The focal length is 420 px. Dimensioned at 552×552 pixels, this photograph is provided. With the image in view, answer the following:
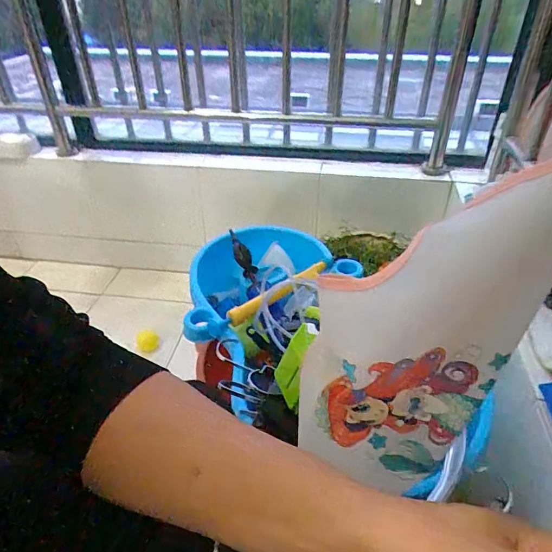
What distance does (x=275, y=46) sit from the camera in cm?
112.0

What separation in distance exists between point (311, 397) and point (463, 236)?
0.19 meters

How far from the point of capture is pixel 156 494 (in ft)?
0.90

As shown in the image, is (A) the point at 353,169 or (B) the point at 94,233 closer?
(A) the point at 353,169

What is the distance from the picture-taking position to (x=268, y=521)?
24.5 centimetres

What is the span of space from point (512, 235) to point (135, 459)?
11.15 inches

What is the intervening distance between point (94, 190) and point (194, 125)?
353mm

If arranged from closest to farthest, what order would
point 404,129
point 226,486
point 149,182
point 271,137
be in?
1. point 226,486
2. point 404,129
3. point 271,137
4. point 149,182

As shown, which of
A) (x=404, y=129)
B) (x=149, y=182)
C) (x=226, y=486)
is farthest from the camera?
(x=149, y=182)

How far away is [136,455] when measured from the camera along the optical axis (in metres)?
0.28

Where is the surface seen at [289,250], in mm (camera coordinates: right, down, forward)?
(28, -51, 837)

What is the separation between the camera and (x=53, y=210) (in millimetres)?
1247

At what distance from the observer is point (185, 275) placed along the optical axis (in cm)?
128.5

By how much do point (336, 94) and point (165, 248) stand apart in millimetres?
659

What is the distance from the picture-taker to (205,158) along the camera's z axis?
3.911ft

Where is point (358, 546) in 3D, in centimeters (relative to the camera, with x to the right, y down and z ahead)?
(4.3, 14.3, 22.2)

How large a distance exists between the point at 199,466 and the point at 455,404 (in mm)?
182

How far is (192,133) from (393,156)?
56.9 cm

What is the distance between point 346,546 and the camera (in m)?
0.23

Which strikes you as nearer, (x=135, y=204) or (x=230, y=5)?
(x=230, y=5)

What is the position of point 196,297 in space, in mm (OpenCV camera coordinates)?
(-135, 36, 715)

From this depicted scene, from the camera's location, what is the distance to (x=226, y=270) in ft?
2.77

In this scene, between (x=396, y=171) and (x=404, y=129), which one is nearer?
(x=404, y=129)
